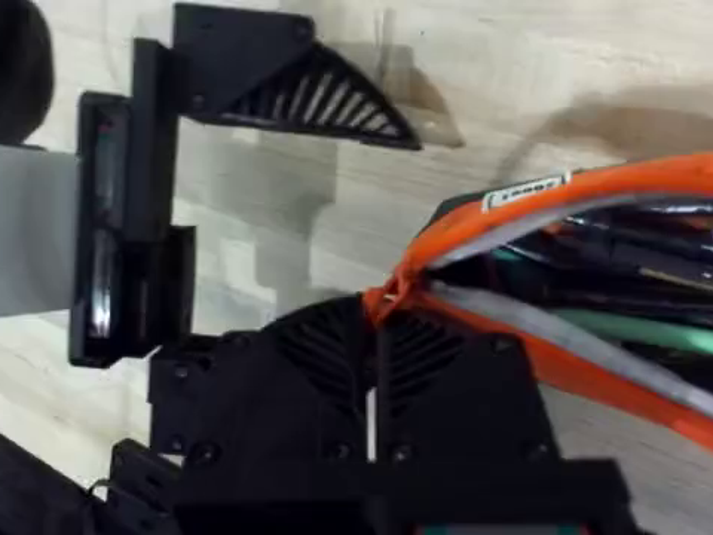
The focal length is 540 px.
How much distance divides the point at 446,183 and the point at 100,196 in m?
0.17

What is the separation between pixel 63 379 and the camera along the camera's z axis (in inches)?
17.77

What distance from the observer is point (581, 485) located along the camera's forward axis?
9.8cm

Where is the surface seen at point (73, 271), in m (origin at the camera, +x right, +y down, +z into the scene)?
(-0.100, 0.001, 0.194)

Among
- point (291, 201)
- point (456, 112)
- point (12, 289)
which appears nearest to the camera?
point (12, 289)

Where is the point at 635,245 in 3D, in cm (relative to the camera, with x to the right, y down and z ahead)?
(11.1, -0.9, 21.5)

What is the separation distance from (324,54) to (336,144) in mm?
110

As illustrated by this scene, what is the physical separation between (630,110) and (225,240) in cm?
24.4

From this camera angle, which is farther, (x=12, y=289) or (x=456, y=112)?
(x=456, y=112)

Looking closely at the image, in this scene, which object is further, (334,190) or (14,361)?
(14,361)

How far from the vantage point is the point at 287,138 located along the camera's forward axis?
32.2 cm

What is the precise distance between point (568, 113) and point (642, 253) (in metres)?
0.08

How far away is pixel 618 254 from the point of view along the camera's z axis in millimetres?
217

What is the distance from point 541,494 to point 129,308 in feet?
0.54

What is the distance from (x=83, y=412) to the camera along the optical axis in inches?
17.58

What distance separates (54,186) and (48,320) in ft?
1.02

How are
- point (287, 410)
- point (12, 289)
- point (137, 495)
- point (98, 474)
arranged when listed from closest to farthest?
point (287, 410) → point (12, 289) → point (137, 495) → point (98, 474)

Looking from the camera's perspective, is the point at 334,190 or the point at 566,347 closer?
the point at 566,347

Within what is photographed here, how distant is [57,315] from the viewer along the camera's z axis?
1.445 feet

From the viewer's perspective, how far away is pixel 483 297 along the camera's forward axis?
0.703ft

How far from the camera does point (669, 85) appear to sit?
0.23m

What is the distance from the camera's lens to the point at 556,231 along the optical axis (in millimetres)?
227

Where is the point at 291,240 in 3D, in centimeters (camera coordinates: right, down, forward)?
(-3.9, -1.7, 33.4)
